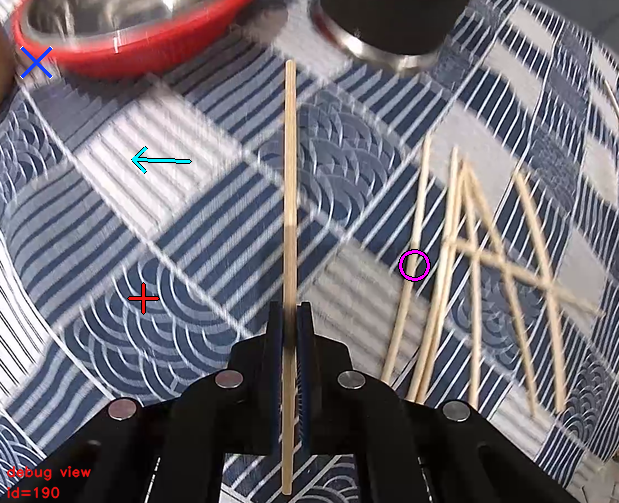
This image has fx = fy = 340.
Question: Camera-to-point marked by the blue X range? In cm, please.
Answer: Around 17.8 cm

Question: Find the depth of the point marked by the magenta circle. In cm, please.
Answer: Around 20.4 cm

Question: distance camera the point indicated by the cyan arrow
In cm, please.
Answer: Around 18.2 cm

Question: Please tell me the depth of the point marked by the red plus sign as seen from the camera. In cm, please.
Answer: Around 16.7 cm

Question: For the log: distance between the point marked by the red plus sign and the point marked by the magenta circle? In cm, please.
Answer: Around 15.8 cm

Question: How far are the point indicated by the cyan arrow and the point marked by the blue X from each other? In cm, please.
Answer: Around 14.9 cm

